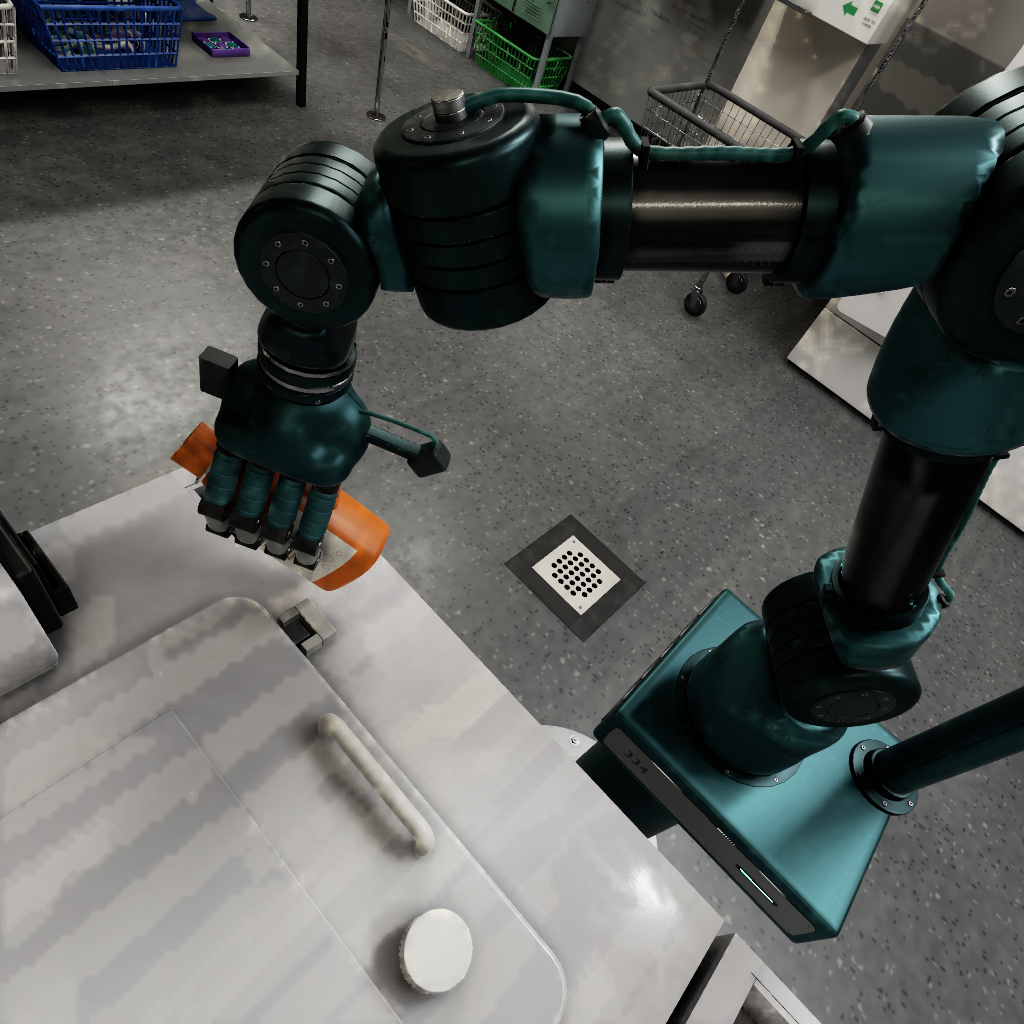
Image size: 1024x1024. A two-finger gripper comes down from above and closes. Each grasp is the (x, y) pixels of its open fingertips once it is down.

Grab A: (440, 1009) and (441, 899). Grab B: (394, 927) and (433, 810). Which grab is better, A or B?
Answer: A

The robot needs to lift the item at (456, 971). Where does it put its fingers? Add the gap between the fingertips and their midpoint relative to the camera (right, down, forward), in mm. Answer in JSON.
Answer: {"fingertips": [[416, 899], [450, 1008]], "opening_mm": 69, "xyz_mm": [-56, 309, 455]}

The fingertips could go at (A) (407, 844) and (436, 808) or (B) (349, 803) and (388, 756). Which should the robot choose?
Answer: B

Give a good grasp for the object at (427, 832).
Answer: [[355, 800], [391, 769]]

